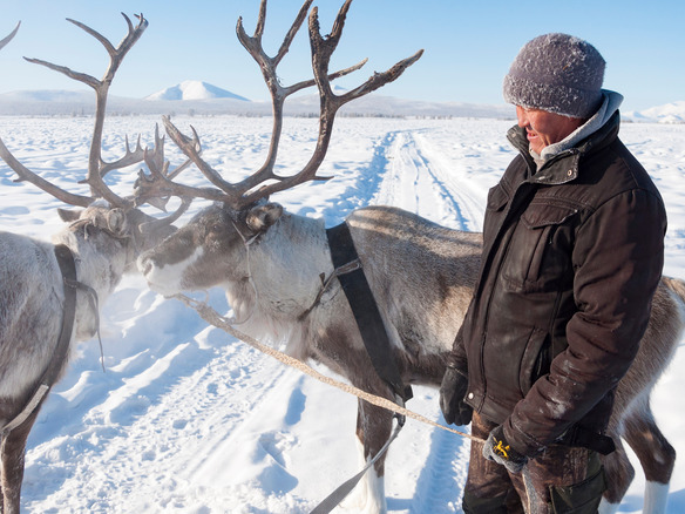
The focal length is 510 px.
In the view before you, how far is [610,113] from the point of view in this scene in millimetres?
1550

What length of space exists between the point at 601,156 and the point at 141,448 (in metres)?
3.30

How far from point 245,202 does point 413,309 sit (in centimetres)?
128

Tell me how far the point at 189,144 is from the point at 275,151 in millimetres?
589

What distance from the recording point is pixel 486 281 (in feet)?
6.04

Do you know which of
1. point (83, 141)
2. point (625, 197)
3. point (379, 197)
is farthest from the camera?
point (83, 141)

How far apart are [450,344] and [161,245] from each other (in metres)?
1.90

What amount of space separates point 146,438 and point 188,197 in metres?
1.77

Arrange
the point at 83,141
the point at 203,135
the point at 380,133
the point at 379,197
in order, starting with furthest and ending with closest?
the point at 380,133, the point at 203,135, the point at 83,141, the point at 379,197

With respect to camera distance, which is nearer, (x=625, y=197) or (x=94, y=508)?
(x=625, y=197)

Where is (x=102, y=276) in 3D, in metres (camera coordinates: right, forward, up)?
(-1.63, 3.55, -0.13)

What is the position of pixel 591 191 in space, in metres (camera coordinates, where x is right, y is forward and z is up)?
(0.73, 1.45, 0.19)

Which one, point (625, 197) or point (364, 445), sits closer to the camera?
point (625, 197)

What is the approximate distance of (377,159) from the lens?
18322 mm

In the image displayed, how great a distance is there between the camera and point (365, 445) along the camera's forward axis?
9.90 ft

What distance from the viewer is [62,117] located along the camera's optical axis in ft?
188

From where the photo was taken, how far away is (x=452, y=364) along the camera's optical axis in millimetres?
2222

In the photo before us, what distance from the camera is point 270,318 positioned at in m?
3.18

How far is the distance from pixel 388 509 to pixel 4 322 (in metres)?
2.40

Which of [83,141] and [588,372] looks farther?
[83,141]

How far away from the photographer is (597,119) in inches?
59.7

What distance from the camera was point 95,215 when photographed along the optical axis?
359cm

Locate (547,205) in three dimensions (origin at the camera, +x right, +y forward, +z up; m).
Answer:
(0.64, 1.57, 0.16)
